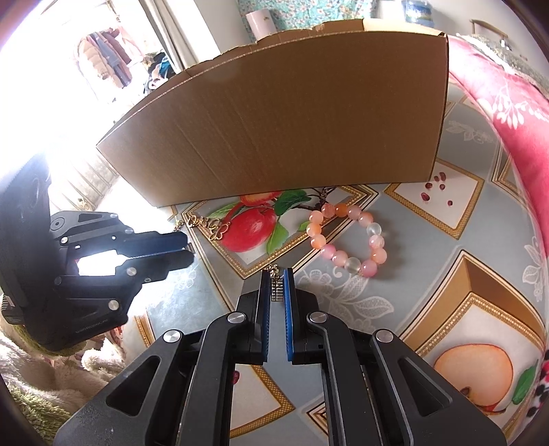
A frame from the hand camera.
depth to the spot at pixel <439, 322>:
3.4 inches.
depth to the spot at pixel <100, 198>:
65.1 inches.
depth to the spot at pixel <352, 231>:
5.5 inches.
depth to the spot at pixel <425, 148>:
4.4 inches.
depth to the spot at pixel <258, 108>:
4.4 inches.
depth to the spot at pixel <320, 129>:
4.8 inches.
